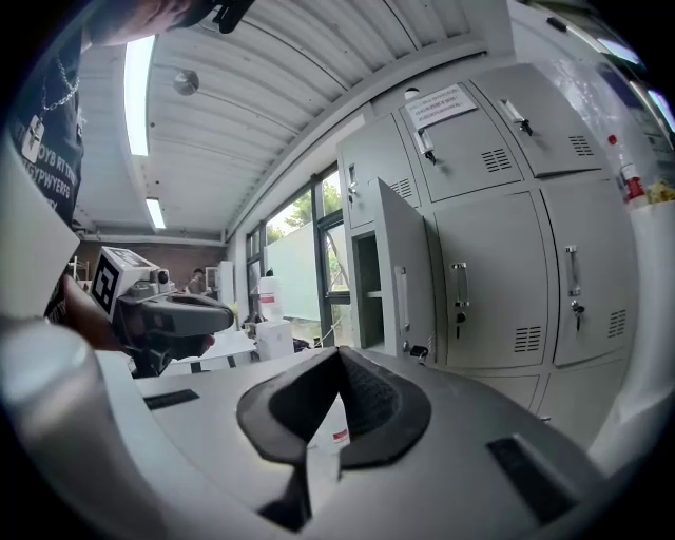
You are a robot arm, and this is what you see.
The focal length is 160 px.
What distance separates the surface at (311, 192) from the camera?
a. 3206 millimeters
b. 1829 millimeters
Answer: b
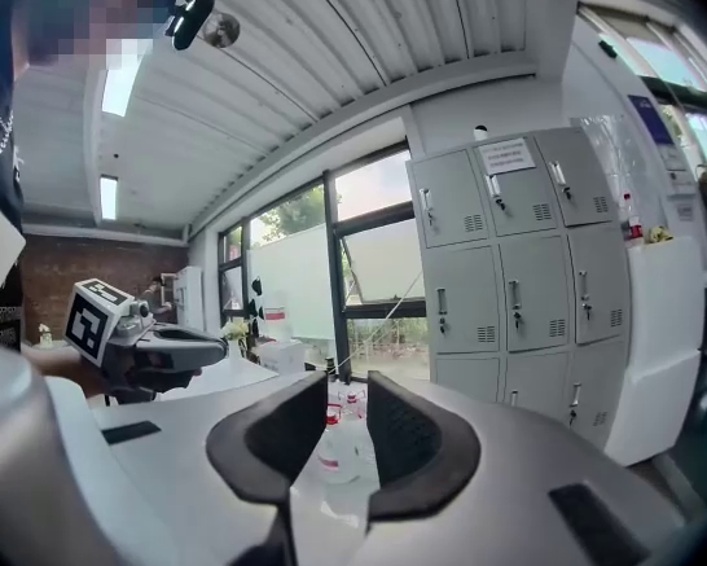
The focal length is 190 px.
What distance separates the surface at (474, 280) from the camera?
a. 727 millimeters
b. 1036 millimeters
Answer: a
